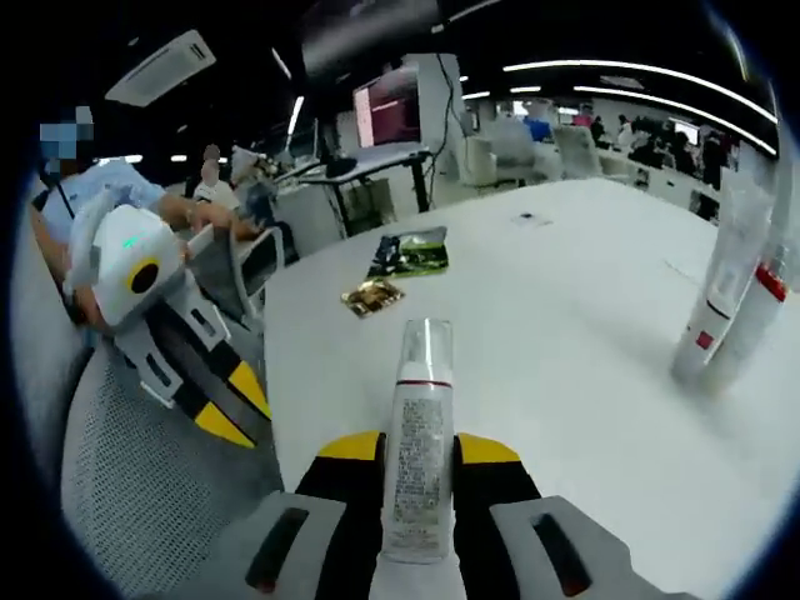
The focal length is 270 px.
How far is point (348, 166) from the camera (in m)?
0.51
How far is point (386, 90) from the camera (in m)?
0.53
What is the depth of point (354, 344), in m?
0.27
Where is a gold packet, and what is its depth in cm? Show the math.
Pixel: (376, 294)
Endpoints: (348, 308), (393, 285)
Size in the image = √((393 − 348)² + (308 − 285)²) = 51 px
Real size ≈ 6.4 cm
Distance = focal length × real size / size in the image = 270 × 6.4 / 51 = 33.9 cm
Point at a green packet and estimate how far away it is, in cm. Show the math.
Pixel: (413, 253)
Endpoints: (374, 258), (445, 249)
Size in the image = √((445 − 374)² + (258 − 249)²) = 72 px
Real size ≈ 11.0 cm
Distance = focal length × real size / size in the image = 270 × 11.0 / 72 = 41.2 cm
